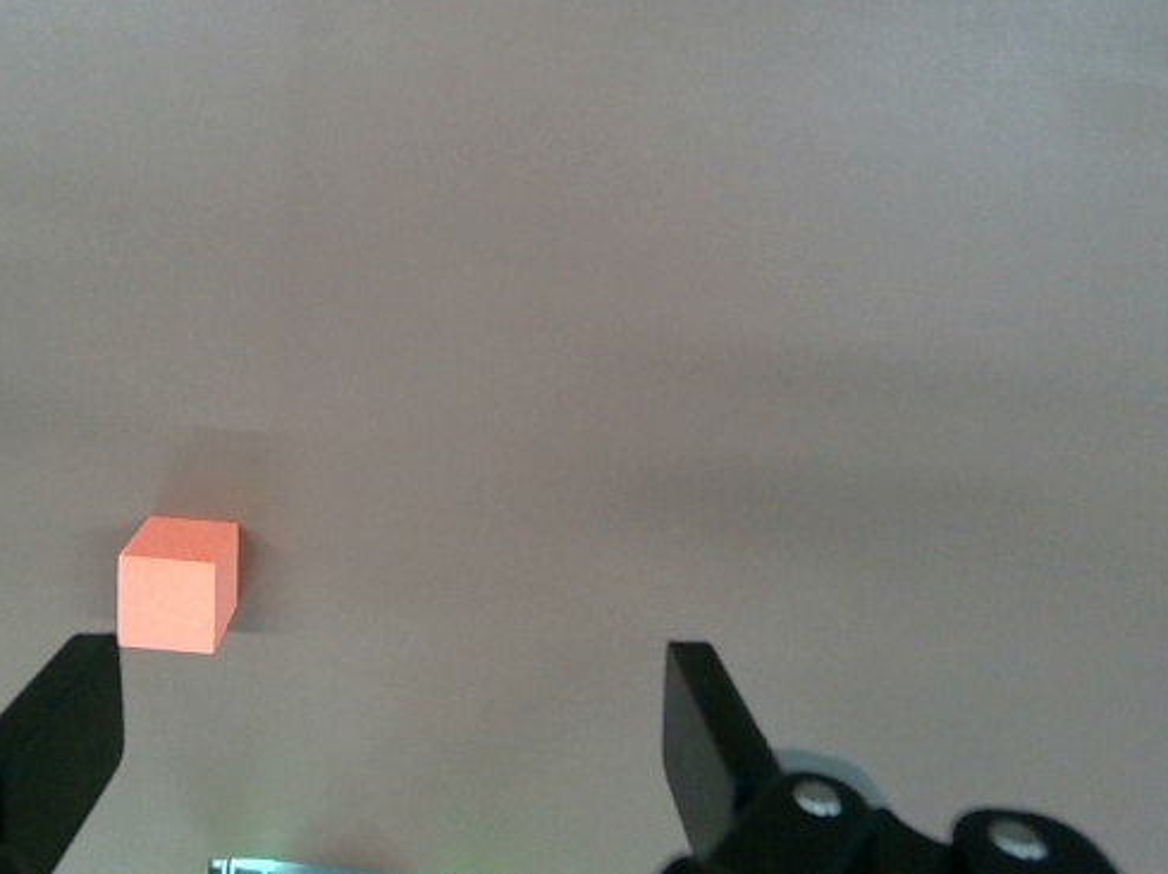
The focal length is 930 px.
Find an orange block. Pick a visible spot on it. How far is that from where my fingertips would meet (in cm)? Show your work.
Where the fingertips would meet: at (401, 657), depth ≈ 16.4 cm
Orange block: at (177, 567), depth ≈ 56.2 cm
Forward = object depth - fingertip depth = 56.2 - 16.4 = 39.8 cm
Right of the fingertips ≈ -16.3 cm
Down from the fingertips ≈ 9.0 cm
Distance = √(forward² + right² + down²) = √(39.8² + (-16.3)² + 9.0²) = 43.9 cm
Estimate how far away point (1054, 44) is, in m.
0.55
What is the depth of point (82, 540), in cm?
62.0
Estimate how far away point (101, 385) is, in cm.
59.5
